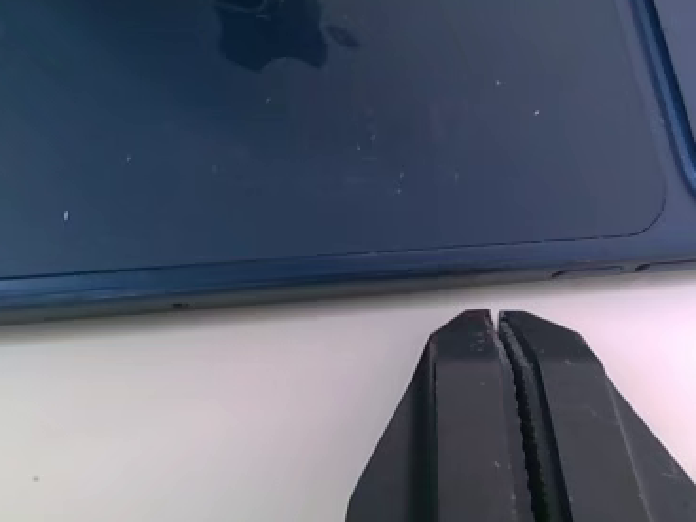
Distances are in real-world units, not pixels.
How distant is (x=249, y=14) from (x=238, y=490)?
0.063 meters

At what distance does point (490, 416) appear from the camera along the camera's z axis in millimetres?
67

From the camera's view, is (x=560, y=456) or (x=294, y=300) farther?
(x=294, y=300)

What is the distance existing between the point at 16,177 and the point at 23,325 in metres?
0.019

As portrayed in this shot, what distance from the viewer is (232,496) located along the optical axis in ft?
0.304

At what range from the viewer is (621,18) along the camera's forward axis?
0.385 feet

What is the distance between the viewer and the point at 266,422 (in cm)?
9.6

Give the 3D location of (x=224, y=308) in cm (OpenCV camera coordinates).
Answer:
(-1.5, 0.6, 9.7)

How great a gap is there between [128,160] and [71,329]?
0.022m

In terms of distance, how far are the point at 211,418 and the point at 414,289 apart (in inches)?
1.21

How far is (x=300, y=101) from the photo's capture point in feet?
0.330

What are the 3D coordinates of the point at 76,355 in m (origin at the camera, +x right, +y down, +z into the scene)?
(-0.033, 0.012, 0.096)

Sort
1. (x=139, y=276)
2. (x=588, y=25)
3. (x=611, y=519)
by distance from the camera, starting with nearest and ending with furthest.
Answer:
(x=611, y=519)
(x=139, y=276)
(x=588, y=25)

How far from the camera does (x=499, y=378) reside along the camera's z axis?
7.3 centimetres

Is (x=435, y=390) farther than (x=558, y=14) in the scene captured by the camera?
No

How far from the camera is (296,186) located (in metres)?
0.096

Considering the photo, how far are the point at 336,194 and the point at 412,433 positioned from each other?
0.037 metres

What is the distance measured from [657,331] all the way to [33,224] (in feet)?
0.278

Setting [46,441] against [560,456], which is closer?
[560,456]

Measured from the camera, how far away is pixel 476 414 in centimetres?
6.8

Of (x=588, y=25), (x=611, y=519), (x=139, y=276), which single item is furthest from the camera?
(x=588, y=25)

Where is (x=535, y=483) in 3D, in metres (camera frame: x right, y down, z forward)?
(0.016, 0.019, 0.063)

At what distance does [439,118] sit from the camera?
10.3 centimetres
